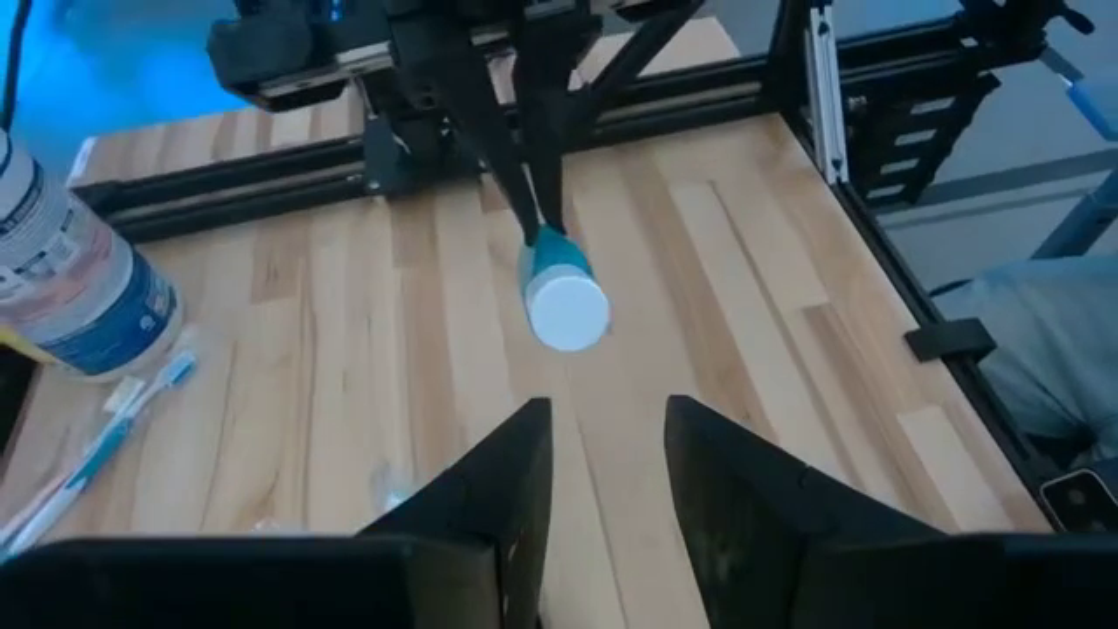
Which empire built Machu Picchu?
Machu Picchu was built by the Inca Empire.
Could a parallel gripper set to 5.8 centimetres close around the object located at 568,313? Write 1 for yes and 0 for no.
1
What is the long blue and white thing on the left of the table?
It is a toothbrush.
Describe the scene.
A black robot gripper across a striped wooden table holds a teal and white object, while another pair of black jaws reaches in from the bottom of the view. A toothbrush and a large clear container with a blue label are on the left. Black rails run along the table's edges, and part of a seated person is visible on the right.
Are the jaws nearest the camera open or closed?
Open, with a gap between them
